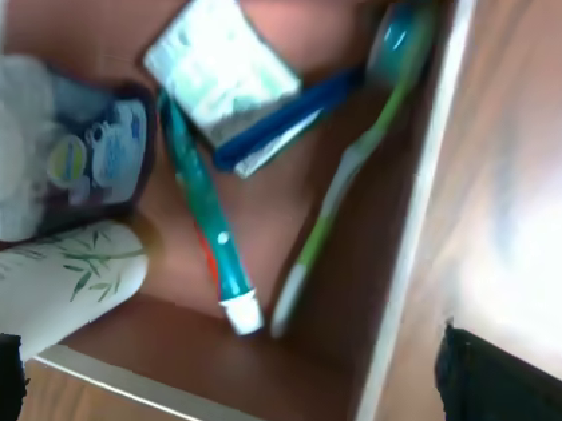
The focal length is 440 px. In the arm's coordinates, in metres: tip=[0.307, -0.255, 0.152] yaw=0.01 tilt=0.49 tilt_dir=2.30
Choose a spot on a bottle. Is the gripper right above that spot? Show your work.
Bottle: at (26, 149)
Going straight down, the gripper lands at: (310, 239)
Gap right in the image: about -0.096 m
Gap up in the image: about 0.047 m
Image right, in the arm's axes = (cos(yaw), sin(yaw)) = (cos(0.01), sin(0.01)) = (1.000, 0.010)
Image up, in the arm's axes = (-sin(yaw), cos(yaw)) = (-0.010, 1.000)
Move = gap right * image right + gap up * image up = -0.096 * (1.000, 0.010) + 0.047 * (-0.010, 1.000) = (-0.096, 0.046) m
New position = tip + move = (0.307, -0.255) + (-0.096, 0.046) = (0.211, -0.209) m
Length of the move = sqrt((-0.096)^2 + 0.046^2) = 0.106 m
Lined up (within 0.02 m)? 0.106 >= 0.02, so no
